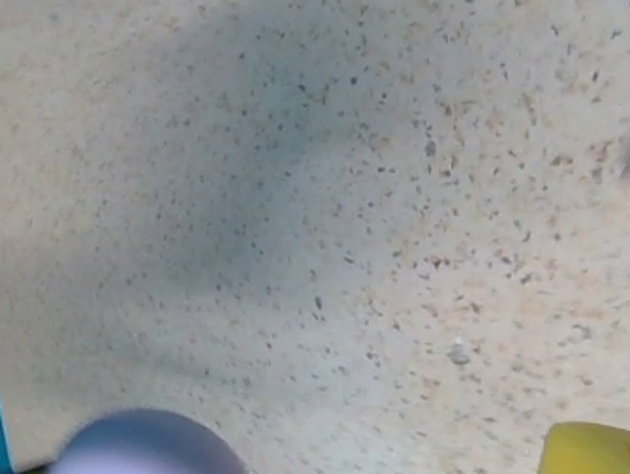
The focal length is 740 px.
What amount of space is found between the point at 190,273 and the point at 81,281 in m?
0.118

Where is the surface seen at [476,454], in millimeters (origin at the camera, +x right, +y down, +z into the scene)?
(55, 74, 268)

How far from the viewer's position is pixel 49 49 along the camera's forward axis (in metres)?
0.413

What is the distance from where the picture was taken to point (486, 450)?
265 mm

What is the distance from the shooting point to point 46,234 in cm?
46.7

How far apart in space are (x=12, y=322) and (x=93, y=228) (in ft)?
0.557

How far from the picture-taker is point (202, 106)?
328 millimetres

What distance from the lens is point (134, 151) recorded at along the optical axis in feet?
1.227

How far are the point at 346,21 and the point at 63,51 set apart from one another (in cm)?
21.1

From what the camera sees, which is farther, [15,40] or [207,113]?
[15,40]

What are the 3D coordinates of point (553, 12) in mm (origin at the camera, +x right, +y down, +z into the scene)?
(67, -64, 213)

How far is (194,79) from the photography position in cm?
32.8

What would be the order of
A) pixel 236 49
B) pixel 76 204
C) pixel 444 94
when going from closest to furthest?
1. pixel 444 94
2. pixel 236 49
3. pixel 76 204

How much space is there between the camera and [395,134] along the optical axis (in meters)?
0.260

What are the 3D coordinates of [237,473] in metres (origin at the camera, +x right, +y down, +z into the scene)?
(-0.017, 0.051, 0.162)

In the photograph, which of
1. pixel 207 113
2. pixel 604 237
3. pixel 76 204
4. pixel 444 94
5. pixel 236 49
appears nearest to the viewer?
pixel 604 237

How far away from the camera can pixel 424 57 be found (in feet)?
0.805

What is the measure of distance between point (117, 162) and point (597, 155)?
0.830ft

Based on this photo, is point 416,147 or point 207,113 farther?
point 207,113

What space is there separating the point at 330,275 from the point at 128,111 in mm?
148

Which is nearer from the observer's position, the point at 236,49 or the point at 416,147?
the point at 416,147

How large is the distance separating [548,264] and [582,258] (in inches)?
0.42

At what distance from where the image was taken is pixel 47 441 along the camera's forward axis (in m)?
0.534
